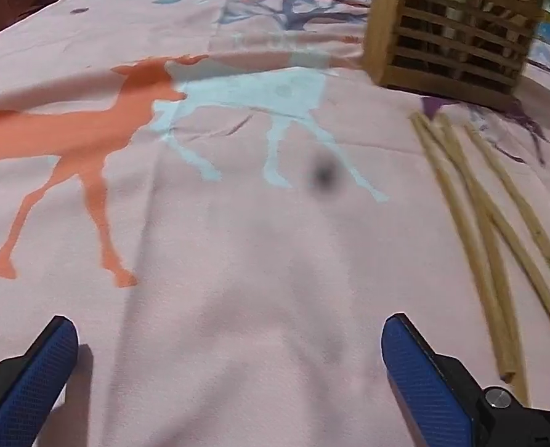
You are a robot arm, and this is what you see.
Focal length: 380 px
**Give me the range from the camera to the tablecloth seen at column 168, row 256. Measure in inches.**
Estimated at 5.6 in.

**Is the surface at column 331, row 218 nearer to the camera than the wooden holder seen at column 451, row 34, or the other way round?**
It's the surface at column 331, row 218.

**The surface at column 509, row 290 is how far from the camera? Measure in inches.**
Somewhere near 6.2 in.

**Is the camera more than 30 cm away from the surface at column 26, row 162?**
No.

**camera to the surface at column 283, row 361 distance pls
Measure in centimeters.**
I'd estimate 12.0 cm.

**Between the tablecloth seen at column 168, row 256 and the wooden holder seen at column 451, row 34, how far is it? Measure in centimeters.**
27.6 cm

